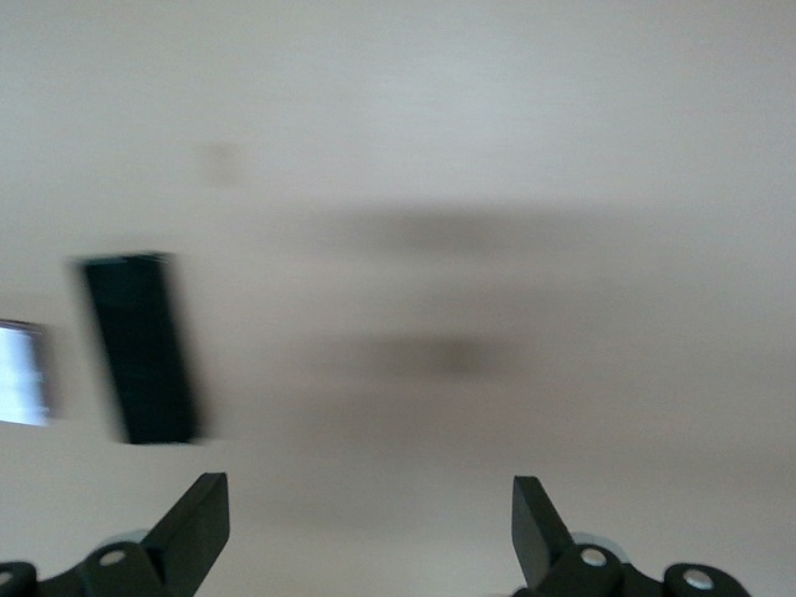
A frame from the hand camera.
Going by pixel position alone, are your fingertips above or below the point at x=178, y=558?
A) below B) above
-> B
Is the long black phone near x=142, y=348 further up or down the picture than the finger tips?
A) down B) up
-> B
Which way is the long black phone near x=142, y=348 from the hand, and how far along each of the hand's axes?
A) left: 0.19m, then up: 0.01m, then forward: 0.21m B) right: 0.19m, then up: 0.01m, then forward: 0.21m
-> A
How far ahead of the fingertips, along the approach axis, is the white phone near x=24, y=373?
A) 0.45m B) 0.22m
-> B
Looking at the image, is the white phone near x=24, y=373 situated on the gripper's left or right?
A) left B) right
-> A
